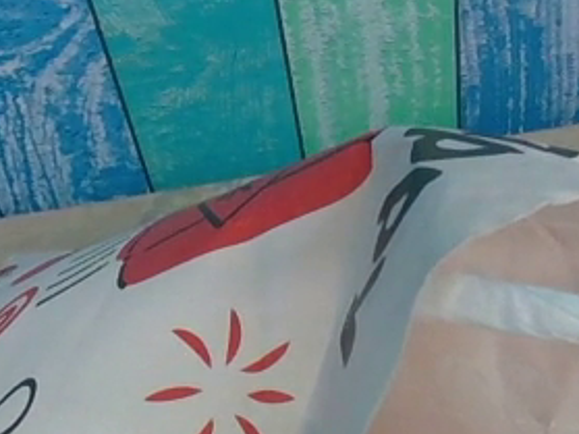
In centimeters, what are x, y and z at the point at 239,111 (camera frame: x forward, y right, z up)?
(46.7, -2.8, 6.1)

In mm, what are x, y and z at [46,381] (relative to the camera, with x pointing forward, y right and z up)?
(144, -43, -29)

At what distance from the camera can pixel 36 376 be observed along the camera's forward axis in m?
0.146

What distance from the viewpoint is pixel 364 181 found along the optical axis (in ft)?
0.432

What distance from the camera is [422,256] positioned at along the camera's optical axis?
102mm

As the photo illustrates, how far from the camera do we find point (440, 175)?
4.38 inches

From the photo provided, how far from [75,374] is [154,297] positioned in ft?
0.062

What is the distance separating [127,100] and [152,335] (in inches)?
13.30

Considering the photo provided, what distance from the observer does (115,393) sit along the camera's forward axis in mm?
134

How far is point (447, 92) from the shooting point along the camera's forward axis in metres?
0.466

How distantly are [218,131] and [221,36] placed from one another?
6.1 centimetres

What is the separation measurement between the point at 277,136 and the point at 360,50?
71mm

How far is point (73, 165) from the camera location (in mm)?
484

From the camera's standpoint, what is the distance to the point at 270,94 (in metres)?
0.461

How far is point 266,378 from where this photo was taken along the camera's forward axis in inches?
4.94

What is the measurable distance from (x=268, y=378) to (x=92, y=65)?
35.1 centimetres

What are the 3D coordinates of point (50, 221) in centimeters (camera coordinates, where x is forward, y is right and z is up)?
(47.2, -13.8, -0.2)
